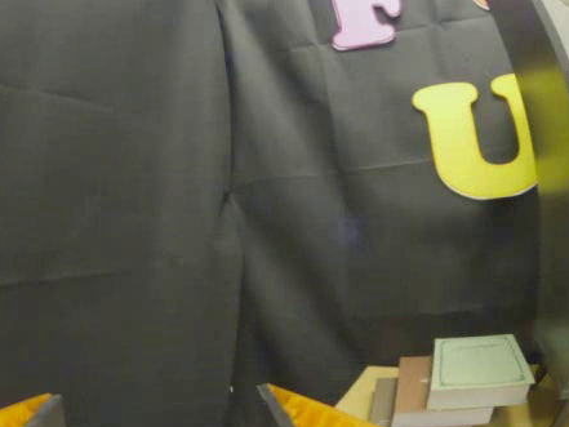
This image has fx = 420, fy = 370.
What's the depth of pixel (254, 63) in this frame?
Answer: approximately 125.8 cm
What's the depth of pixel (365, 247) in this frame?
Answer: approximately 111.3 cm
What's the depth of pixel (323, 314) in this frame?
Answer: approximately 114.9 cm
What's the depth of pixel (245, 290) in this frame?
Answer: approximately 123.1 cm
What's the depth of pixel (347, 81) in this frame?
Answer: approximately 115.0 cm
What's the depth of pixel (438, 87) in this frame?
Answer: approximately 104.9 cm
